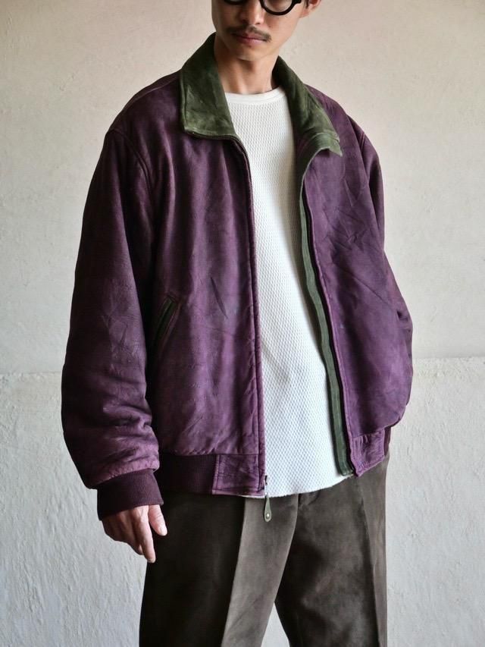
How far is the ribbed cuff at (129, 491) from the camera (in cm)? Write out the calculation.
Edge pixels: (97, 500), (158, 484)
Real size ≈ 9.5 cm
Size in the image = √((158 - 97)² + (500 - 484)²) = 63 px
Focal length ≈ 1790 px
Distance = focal length × real size / size in the image = 1790 × 9.5 / 63 = 269.9 cm
